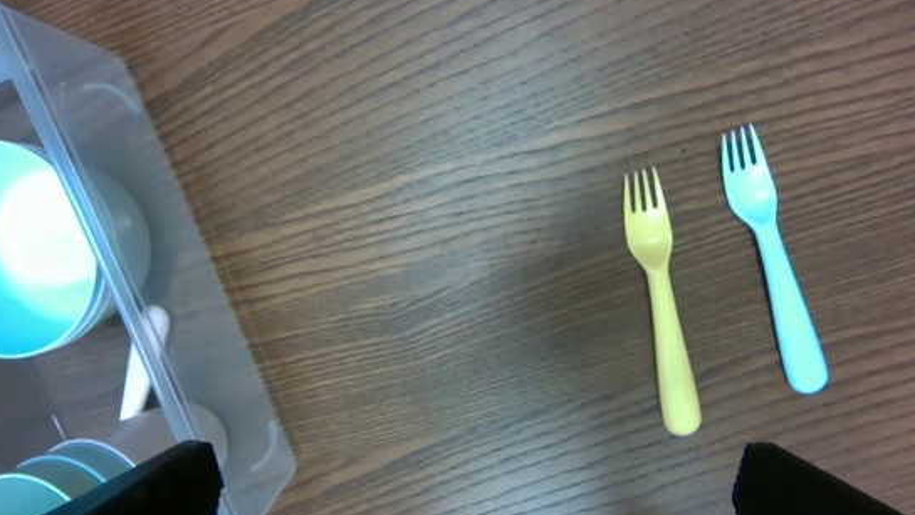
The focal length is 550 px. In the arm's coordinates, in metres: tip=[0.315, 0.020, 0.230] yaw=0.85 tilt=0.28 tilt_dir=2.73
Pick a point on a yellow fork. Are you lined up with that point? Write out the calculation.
Yellow fork: pixel (647, 220)
Going straight down, the gripper lands at: (505, 270)
Error right in the picture ≈ 0.079 m
Error up in the picture ≈ 0.032 m
Picture right, in the arm's axes = (cos(yaw), sin(yaw)) = (cos(0.85), sin(0.85)) = (0.660, 0.751)
Picture up, in the arm's axes = (-sin(yaw), cos(yaw)) = (-0.751, 0.660)
Move = error right × picture right + error up × picture up = 0.079 × (0.660, 0.751) + 0.032 × (-0.751, 0.660) = (0.028, 0.080) m
Target = tip + move = (0.315, 0.020) + (0.028, 0.080) = (0.343, 0.100) m
Length of the move = √(0.028² + 0.080²) = 0.085 m
Lined up (within 0.02 m)? 0.085 ≥ 0.02, so no
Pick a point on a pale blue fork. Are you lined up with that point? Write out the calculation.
Pale blue fork: pixel (747, 175)
Going straight down, the gripper lands at: (505, 270)
Error right in the picture ≈ 0.133 m
Error up in the picture ≈ 0.058 m
Picture right, in the arm's axes = (cos(yaw), sin(yaw)) = (cos(0.85), sin(0.85)) = (0.660, 0.751)
Picture up, in the arm's axes = (-sin(yaw), cos(yaw)) = (-0.751, 0.660)
Move = error right × picture right + error up × picture up = 0.133 × (0.660, 0.751) + 0.058 × (-0.751, 0.660) = (0.044, 0.138) m
Target = tip + move = (0.315, 0.020) + (0.044, 0.138) = (0.359, 0.158) m
Length of the move = √(0.044² + 0.138²) = 0.145 m
Lined up (within 0.02 m)? 0.145 ≥ 0.02, so no
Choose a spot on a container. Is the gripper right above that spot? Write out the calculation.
Container: pixel (34, 89)
Going straight down, the gripper lands at: (505, 270)
Error right in the picture ≈ -0.212 m
Error up in the picture ≈ 0.093 m
Picture right, in the arm's axes = (cos(yaw), sin(yaw)) = (cos(0.85), sin(0.85)) = (0.660, 0.751)
Picture up, in the arm's axes = (-sin(yaw), cos(yaw)) = (-0.751, 0.660)
Move = error right × picture right + error up × picture up = -0.212 × (0.660, 0.751) + 0.093 × (-0.751, 0.660) = (-0.210, -0.098) m
Target = tip + move = (0.315, 0.020) + (-0.210, -0.098) = (0.105, -0.078) m
Length of the move = √((-0.210)² + (-0.098)²) = 0.232 m
Lined up (within 0.02 m)? 0.232 ≥ 0.02, so no
